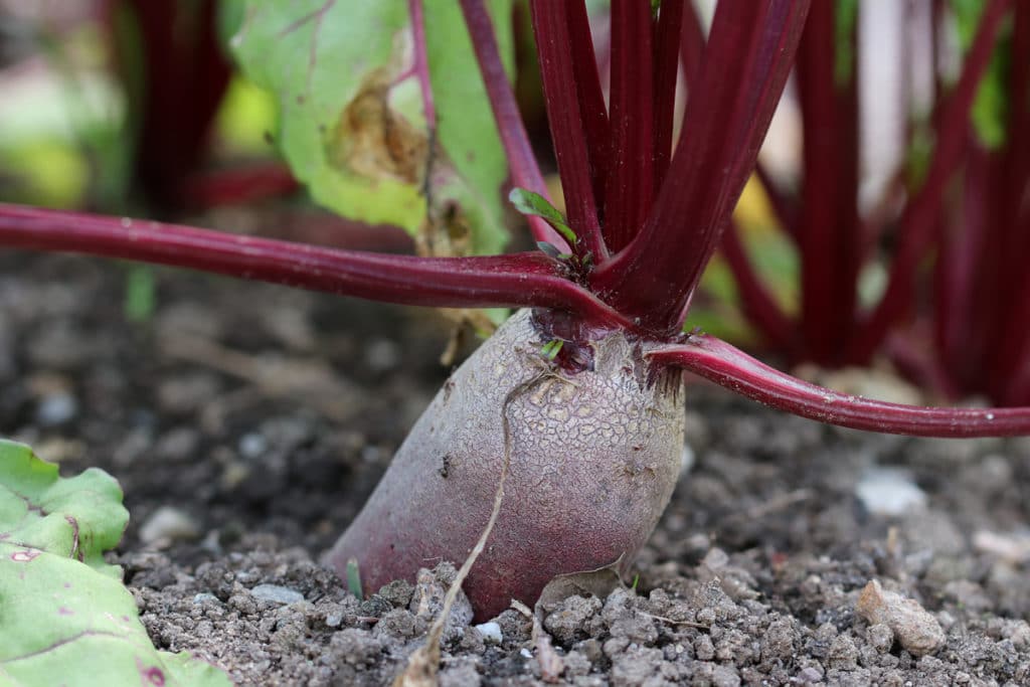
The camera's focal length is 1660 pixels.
Q: Please compute the straight-line distance between the beetroot @ column 551, row 477 and the pebble @ column 901, row 619.
a) 120 mm b) 79 mm c) 51 mm d) 184 mm
A: b
Q: camera to the white pebble @ column 889, row 492 longer than camera to the small green sprout @ column 543, row 211?
a) No b) Yes
A: b
Q: Depth reading at the pebble @ column 901, row 619?
a) 665 mm b) 338 mm c) 1305 mm
A: b
